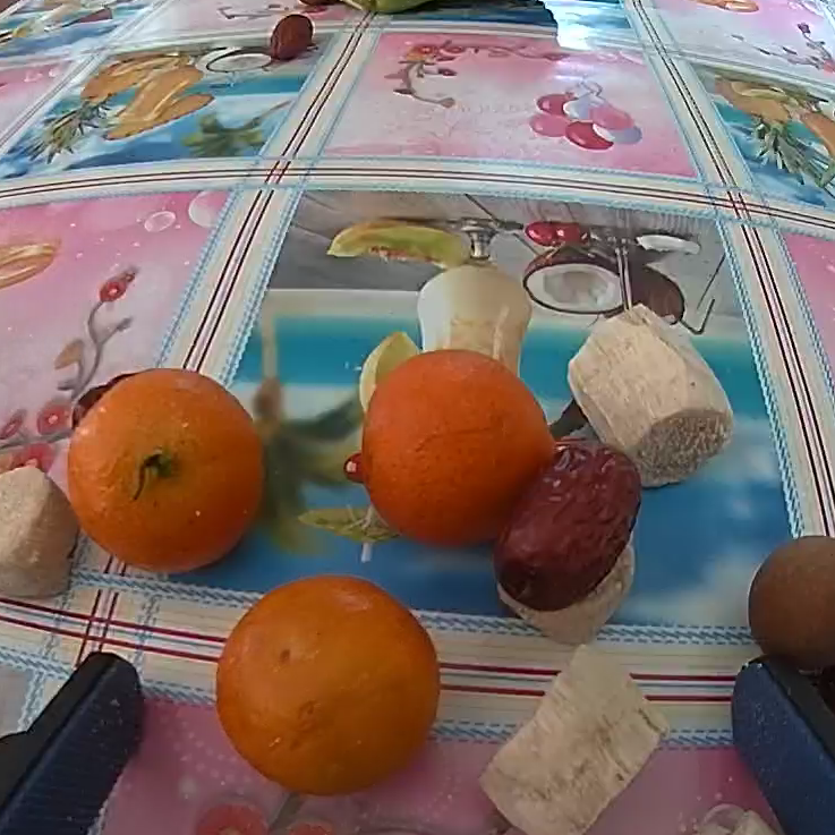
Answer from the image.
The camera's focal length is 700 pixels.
[request] From the camera, how far is the red date seen at (565,535)?
Options: 17.2 cm | 29.3 cm | 10.0 cm | 50.1 cm
[reply] 10.0 cm
[request] How much jaw opening does the red date seen at (565,535) require, in cm?
[reply] 1.8 cm
[request] Checking: how far is the brown round fruit seen at (811,602) from my camera right now?
Options: 10.3 cm | 14.8 cm
[reply] 10.3 cm
[request] Taking depth into account, what's the distance between the brown round fruit seen at (811,602) and the red date seen at (565,535)?
Options: 4.5 cm | 7.1 cm
[reply] 4.5 cm
